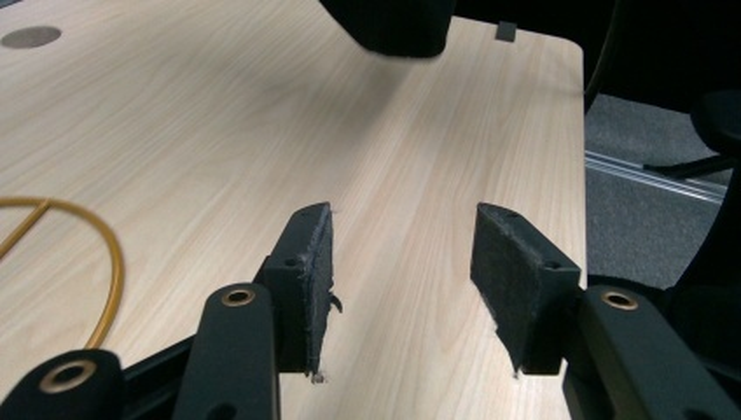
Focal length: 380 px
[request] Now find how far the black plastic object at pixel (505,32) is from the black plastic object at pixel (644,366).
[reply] 17.4 inches
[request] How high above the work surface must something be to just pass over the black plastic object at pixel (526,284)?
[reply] 4.3 inches
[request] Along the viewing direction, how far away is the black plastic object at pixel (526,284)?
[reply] 3.8 inches
